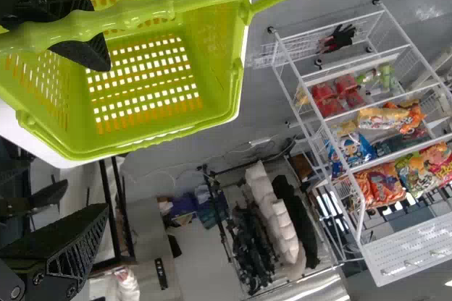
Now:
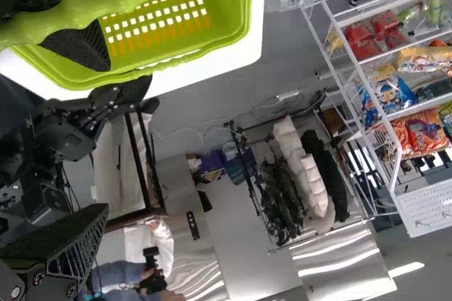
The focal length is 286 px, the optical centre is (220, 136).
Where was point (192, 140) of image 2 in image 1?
[164, 182]
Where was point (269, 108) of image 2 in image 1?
[242, 153]
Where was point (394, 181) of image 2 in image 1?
[360, 229]
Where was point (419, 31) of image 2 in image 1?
[374, 91]
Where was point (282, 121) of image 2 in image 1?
[254, 166]
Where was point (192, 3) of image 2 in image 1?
[186, 87]
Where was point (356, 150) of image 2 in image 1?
[323, 194]
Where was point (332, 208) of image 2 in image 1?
[302, 255]
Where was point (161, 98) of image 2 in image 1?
hidden
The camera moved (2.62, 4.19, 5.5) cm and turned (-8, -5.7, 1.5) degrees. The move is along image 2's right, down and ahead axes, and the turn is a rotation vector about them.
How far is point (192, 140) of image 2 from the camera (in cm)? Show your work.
Match in image 1: (164, 182)
Lens distortion: small
Corrected for the turn = (164, 182) rotated by (8, 5.7, -1.5) degrees = (194, 142)
Shift in x = 194 - 192 = 2 px, too small to triangulate
Depth by eye ≈ 359.6 cm
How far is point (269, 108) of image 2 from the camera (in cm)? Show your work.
Match in image 1: (242, 153)
Lens distortion: small
Corrected for the turn = (242, 153) rotated by (8, 5.7, -1.5) degrees = (271, 112)
Shift in y = 112 - 108 = 4 px, too small to triangulate
Depth by eye ≈ 336.7 cm
